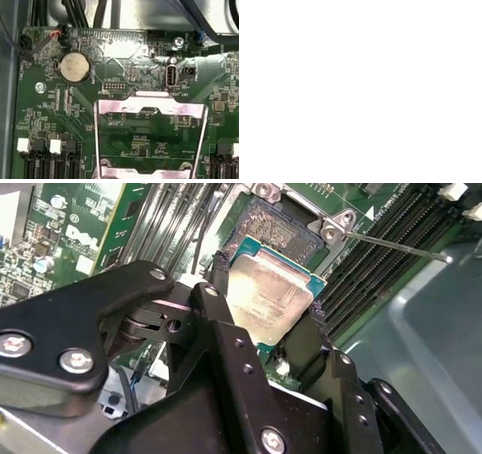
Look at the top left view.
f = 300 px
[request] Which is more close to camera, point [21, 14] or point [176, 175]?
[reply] point [176, 175]
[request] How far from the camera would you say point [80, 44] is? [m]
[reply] ~0.218 m
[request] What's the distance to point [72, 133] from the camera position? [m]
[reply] ~0.206 m
